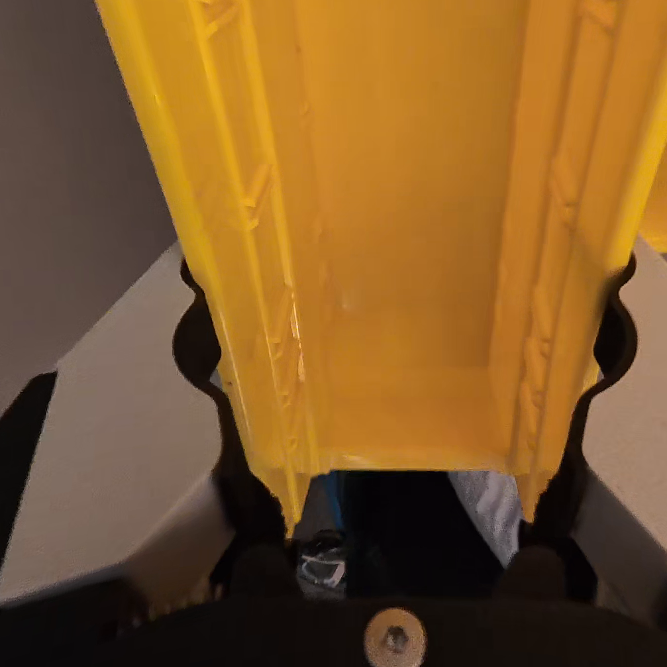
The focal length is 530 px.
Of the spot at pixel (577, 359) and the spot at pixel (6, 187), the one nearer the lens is the spot at pixel (577, 359).
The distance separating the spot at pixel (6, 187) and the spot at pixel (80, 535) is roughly 37.0cm.
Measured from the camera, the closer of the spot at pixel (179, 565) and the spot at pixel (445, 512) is the spot at pixel (179, 565).
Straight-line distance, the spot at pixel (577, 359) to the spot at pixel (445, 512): 59.5cm.
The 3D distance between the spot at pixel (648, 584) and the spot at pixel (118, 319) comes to 9.2cm.
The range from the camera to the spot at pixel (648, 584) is 6.2cm.
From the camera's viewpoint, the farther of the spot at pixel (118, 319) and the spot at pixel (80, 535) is the spot at pixel (118, 319).
